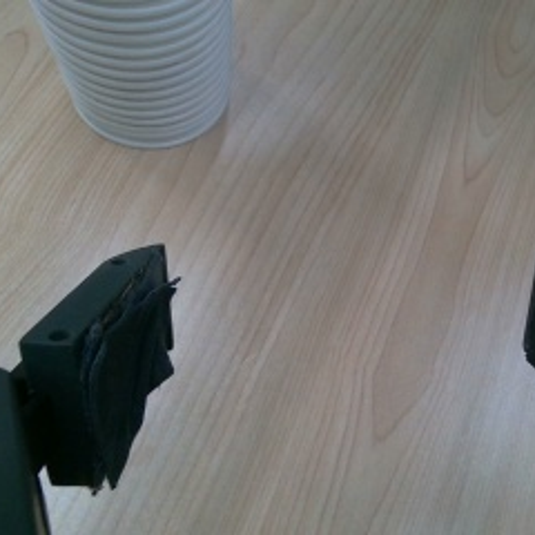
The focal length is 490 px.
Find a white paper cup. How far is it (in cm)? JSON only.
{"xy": [141, 50], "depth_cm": 16.5}
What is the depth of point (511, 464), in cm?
18.5
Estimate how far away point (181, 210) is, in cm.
20.5
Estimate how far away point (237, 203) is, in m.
0.210
